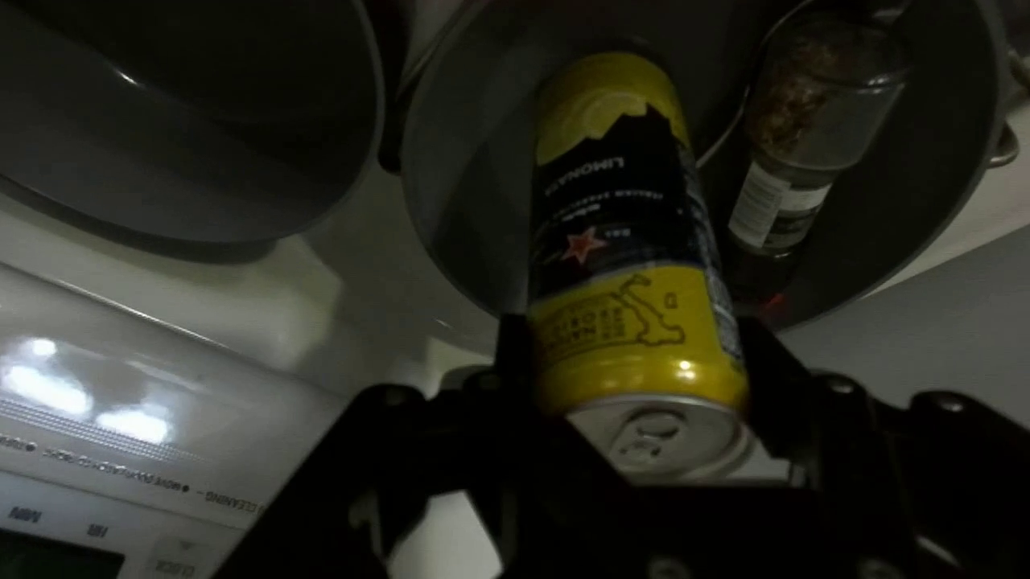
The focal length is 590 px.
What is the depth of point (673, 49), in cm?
21.6
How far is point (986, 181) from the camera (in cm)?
29.5
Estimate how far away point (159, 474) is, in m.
0.20
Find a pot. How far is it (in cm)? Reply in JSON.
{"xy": [186, 192], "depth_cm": 25.3}
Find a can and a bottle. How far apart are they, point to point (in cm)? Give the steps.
Can: at (620, 225), depth ≈ 15.2 cm
Bottle: at (797, 152), depth ≈ 19.9 cm
Difference in the image plane ≈ 7.4 cm
Depth difference = 19.9 − 15.2 = 4.7 cm
Straight-line distance = √(difference in the image plane² + depth difference²) = √(7.4² + 4.7²) = 8.8 cm
